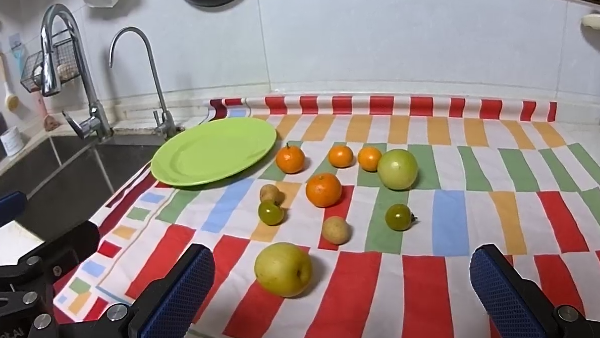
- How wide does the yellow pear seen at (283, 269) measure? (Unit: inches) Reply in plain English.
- The estimated width of the yellow pear seen at (283, 269) is 2.0 in.
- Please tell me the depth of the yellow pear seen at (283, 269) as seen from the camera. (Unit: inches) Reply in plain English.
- The yellow pear seen at (283, 269) appears at a camera distance of 9.5 in.
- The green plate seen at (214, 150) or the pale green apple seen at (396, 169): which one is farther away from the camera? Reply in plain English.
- Comparing the green plate seen at (214, 150) with the pale green apple seen at (396, 169), the object at greater depth is the green plate.
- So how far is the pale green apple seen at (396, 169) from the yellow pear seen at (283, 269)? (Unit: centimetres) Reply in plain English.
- As the crow flies, the pale green apple seen at (396, 169) to the yellow pear seen at (283, 269) is 18.3 cm.
